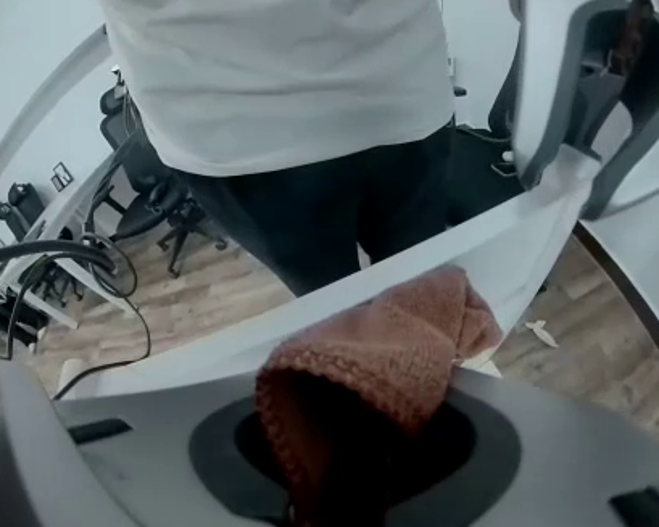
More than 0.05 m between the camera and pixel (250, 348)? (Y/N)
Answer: Y
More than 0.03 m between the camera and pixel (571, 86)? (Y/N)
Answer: Y
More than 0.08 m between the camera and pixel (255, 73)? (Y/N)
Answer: Y
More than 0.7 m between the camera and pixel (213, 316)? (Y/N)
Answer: Y
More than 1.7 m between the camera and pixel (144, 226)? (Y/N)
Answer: N
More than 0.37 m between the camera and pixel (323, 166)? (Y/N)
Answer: N
